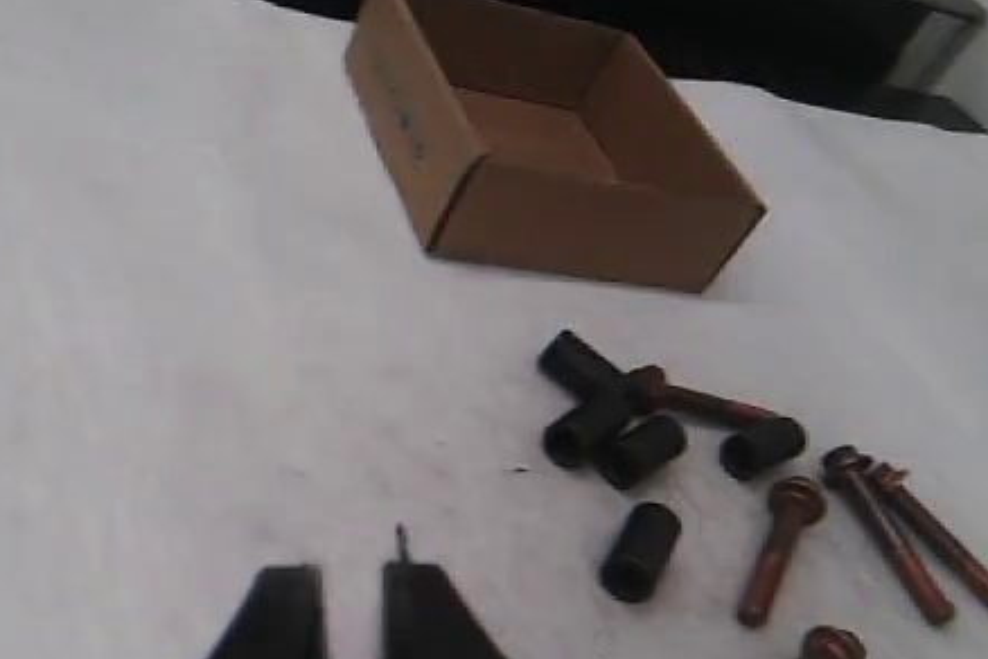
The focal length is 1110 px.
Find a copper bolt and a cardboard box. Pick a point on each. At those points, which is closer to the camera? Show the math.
Copper bolt: pixel (833, 655), depth ~ 34.3 cm
Cardboard box: pixel (537, 143), depth ~ 57.7 cm
Comparison: 34.3 < 57.7
Answer: copper bolt
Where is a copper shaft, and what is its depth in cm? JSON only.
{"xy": [754, 605], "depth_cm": 35.8}
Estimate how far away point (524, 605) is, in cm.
33.0
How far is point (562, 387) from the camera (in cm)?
42.6
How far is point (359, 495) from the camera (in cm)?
34.1
